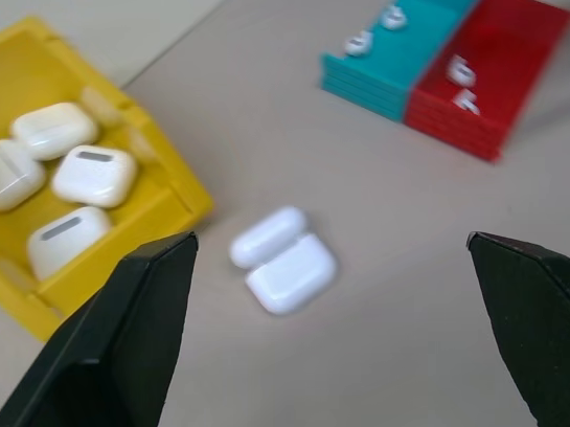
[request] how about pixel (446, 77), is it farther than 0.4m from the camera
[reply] No
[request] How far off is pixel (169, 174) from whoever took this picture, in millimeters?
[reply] About 224mm
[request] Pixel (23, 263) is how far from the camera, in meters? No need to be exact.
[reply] About 0.25m
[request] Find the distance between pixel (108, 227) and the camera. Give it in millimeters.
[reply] About 246mm
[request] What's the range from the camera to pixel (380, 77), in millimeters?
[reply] About 279mm
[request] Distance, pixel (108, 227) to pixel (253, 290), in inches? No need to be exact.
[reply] About 4in
